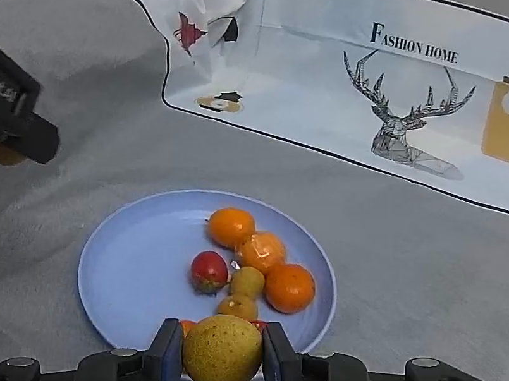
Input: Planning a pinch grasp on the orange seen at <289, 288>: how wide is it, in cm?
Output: 3.8 centimeters
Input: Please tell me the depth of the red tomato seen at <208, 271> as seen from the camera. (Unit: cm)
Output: 35.9 centimeters
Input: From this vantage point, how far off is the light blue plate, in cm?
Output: 38.4 centimeters
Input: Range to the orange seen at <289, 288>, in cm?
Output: 35.1 centimeters
